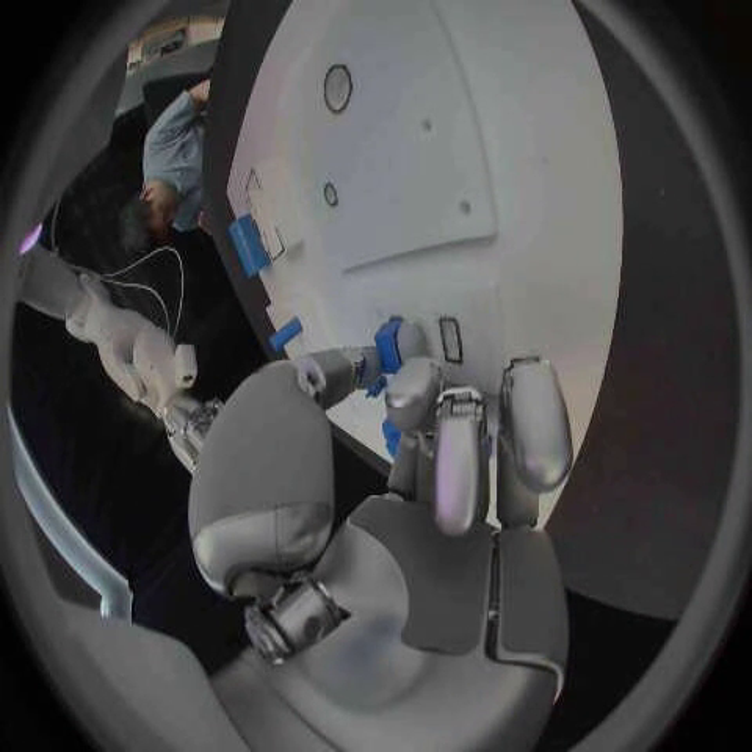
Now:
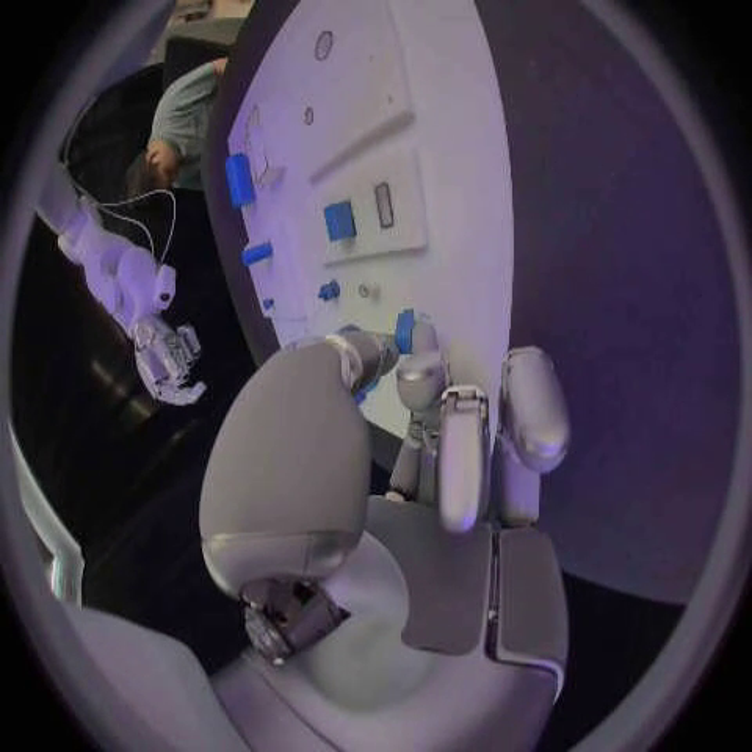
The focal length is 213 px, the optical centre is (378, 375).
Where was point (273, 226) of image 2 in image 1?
[299, 303]
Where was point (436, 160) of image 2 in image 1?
[524, 303]
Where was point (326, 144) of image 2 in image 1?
[364, 239]
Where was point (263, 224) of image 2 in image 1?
[287, 297]
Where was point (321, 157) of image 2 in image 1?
[358, 253]
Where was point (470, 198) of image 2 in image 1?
[559, 356]
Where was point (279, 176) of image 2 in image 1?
[297, 248]
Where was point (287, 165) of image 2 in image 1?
[308, 241]
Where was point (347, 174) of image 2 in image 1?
[396, 280]
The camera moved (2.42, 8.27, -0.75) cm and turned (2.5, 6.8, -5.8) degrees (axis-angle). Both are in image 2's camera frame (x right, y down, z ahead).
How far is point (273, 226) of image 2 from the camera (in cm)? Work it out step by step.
In image 1: (299, 303)
Lens distortion: too large to triangulate
Estimated depth ≈ 22.7 cm
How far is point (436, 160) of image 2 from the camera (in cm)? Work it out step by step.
In image 1: (524, 303)
Lens distortion: too large to triangulate
Estimated depth ≈ 9.6 cm
